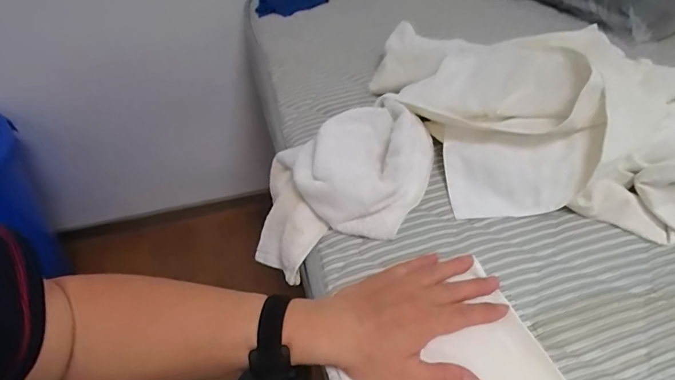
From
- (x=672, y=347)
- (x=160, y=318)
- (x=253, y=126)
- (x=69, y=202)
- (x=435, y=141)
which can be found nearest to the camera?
(x=160, y=318)

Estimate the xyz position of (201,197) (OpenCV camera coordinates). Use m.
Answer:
(-0.509, 0.027, 1.590)

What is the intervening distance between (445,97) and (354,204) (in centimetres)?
23.2

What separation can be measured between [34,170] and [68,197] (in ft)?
0.50

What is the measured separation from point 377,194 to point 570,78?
0.28m

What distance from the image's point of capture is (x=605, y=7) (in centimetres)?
89.7

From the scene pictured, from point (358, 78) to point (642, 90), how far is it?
430 millimetres

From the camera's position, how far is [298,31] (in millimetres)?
988

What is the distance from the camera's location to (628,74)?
51.8 centimetres

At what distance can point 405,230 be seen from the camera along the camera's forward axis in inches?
20.64

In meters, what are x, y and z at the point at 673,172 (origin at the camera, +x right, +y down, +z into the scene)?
(0.377, -0.020, 0.476)

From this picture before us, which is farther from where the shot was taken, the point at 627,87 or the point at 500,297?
the point at 627,87

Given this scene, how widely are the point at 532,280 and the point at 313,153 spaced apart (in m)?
0.30

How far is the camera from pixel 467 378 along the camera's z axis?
1.274ft

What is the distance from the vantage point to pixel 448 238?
51.9cm

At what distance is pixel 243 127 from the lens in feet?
4.22

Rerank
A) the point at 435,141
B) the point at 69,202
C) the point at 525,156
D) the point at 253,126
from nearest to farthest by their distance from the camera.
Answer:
the point at 525,156
the point at 435,141
the point at 253,126
the point at 69,202

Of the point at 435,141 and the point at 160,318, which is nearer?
the point at 160,318

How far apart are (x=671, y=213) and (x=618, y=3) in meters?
0.59

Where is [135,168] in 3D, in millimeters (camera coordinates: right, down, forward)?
(-665, -71, 1395)

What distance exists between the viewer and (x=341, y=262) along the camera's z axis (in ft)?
1.67

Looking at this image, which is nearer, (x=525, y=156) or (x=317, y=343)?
(x=317, y=343)

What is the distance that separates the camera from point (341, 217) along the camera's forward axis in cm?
52.0
